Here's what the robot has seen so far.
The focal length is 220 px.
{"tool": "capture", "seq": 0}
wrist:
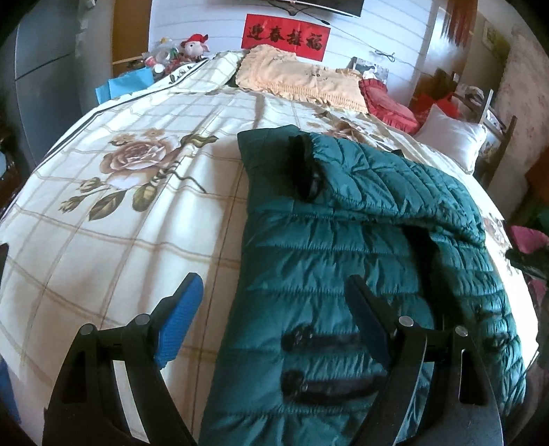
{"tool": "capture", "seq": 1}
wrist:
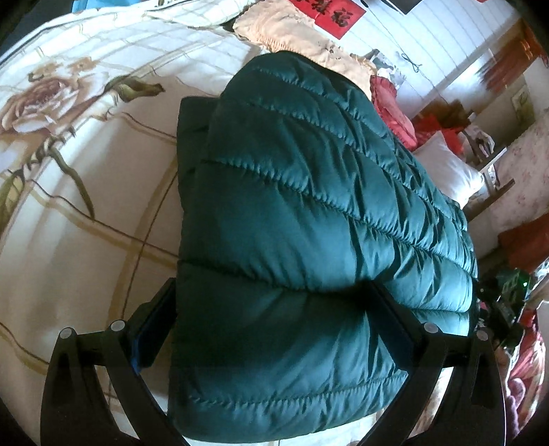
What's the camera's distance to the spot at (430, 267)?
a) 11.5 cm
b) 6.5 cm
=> a) 11.5 cm
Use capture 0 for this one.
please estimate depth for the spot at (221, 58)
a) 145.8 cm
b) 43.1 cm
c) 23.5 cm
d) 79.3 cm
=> d) 79.3 cm
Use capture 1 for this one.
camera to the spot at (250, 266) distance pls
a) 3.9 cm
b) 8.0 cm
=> b) 8.0 cm
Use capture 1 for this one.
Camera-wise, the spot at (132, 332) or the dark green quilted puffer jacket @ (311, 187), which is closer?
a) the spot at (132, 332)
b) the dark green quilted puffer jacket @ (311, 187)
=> a) the spot at (132, 332)
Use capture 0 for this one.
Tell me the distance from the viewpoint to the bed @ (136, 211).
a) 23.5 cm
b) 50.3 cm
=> a) 23.5 cm
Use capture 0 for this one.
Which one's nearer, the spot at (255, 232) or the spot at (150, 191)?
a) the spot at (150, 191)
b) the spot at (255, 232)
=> b) the spot at (255, 232)
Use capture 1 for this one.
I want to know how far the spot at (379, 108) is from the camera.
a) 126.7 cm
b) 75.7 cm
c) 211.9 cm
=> b) 75.7 cm
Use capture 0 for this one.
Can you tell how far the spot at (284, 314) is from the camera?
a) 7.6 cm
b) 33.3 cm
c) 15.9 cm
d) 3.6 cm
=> c) 15.9 cm
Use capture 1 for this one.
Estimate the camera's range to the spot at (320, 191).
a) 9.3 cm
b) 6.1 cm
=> a) 9.3 cm
